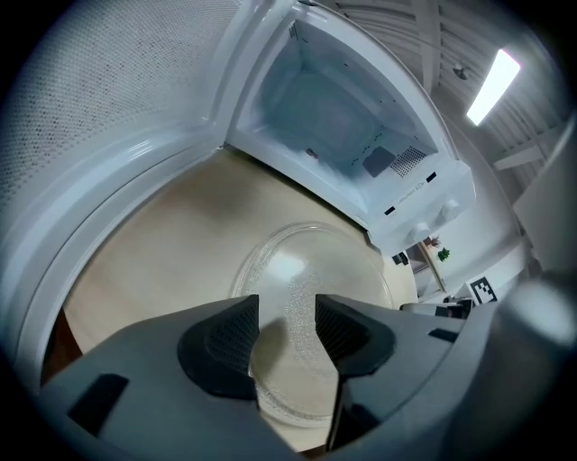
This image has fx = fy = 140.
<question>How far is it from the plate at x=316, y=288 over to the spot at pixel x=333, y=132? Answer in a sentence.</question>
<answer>I'd say 43.8 cm.</answer>
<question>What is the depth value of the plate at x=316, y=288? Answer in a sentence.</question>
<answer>The plate at x=316, y=288 sits about 15.7 cm away.</answer>
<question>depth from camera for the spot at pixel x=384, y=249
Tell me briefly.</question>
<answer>About 28.1 cm from the camera.</answer>
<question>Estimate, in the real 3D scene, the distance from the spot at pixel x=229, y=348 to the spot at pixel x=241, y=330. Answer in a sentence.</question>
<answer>I'd say 1.4 cm.</answer>
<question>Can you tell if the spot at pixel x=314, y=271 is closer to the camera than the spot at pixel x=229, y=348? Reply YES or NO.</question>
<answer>NO</answer>
